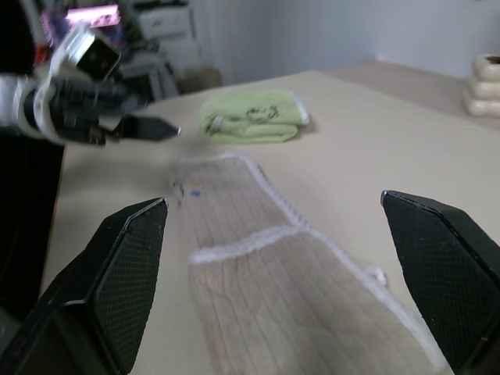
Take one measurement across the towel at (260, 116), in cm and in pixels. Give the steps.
True size ≈ 16.2 cm
Opposite edges: (201, 118), (308, 115)
Apparent size = sqrt((308 - 201)^2 + (118 - 115)^2) = 107 px
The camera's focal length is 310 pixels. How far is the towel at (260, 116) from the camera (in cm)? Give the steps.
Depth = focal length * true size / apparent size = 310 * 16.2 / 107 = 46.9 cm
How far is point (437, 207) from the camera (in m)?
0.08
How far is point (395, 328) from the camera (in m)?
0.20
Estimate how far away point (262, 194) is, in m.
0.35
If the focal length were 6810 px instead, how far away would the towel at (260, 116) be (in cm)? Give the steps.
Depth = focal length * true size / apparent size = 6810 * 16.2 / 107 = 1031.0 cm
